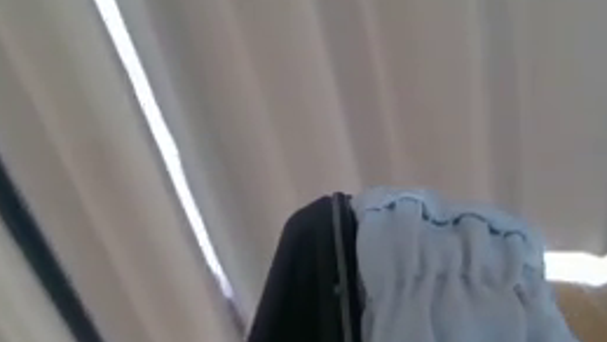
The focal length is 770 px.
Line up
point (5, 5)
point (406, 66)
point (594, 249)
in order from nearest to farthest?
point (5, 5) → point (406, 66) → point (594, 249)

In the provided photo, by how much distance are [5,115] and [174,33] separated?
222mm

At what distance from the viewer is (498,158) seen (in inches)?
44.57

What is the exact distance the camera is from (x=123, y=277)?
3.640 feet

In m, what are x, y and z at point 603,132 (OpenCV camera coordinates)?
(0.443, -0.056, 1.159)

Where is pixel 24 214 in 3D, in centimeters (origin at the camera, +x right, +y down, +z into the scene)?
(-21.4, 3.4, 59.5)

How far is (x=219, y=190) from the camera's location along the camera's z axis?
101.9 centimetres

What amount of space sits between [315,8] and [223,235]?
331mm

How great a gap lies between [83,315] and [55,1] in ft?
1.125

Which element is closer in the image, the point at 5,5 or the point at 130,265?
the point at 5,5

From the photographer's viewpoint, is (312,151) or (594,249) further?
(594,249)

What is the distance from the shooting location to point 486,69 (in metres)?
1.034

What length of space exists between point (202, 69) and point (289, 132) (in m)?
0.152

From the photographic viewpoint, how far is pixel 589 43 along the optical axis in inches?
41.86

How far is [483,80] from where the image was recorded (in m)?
1.041

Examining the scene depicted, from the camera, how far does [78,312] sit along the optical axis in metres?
0.662

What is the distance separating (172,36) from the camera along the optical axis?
886mm

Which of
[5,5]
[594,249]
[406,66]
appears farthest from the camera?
[594,249]

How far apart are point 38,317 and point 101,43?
0.417m

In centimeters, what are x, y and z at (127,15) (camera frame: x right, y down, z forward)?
(-18.6, -16.3, 84.1)

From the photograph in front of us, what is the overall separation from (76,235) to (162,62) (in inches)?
11.58

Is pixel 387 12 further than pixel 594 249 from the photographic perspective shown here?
No

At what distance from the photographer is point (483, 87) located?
1045mm
